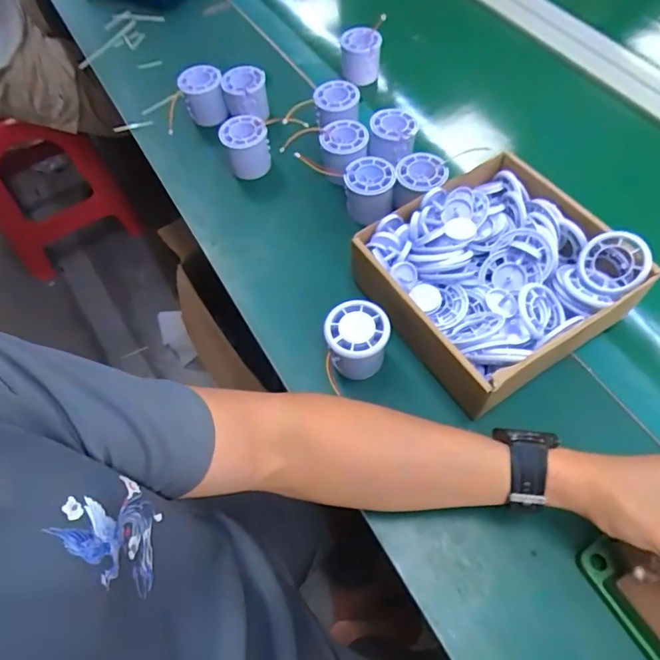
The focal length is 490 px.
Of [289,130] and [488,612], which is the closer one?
[488,612]

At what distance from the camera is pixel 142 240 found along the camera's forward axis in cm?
134.4

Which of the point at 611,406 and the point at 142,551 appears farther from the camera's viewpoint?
the point at 611,406

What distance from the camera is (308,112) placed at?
1.967 ft

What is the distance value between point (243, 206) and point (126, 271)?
0.948 meters

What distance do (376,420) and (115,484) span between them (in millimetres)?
183

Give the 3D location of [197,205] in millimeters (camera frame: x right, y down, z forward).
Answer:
(-158, -149, 591)

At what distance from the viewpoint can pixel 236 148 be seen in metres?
0.566

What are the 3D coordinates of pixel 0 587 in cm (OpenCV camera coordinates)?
(-12.5, 9.8, 18.8)

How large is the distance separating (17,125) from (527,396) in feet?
4.072

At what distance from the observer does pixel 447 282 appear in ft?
1.529

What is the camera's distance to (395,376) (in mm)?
473

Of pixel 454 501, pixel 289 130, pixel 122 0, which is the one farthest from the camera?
pixel 122 0

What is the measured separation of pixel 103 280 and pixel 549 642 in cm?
139.5

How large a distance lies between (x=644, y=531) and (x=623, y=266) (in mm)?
238

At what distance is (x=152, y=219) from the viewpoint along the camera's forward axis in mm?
1294

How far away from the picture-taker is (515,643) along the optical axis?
361mm

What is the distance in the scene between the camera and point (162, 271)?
1.382 meters

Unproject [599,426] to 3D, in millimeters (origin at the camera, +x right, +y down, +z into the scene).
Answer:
(241, 86, 442)

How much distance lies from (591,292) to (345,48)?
44.7cm

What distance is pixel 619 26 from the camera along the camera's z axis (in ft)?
4.463

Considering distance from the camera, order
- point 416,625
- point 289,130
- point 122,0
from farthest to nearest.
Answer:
1. point 416,625
2. point 122,0
3. point 289,130
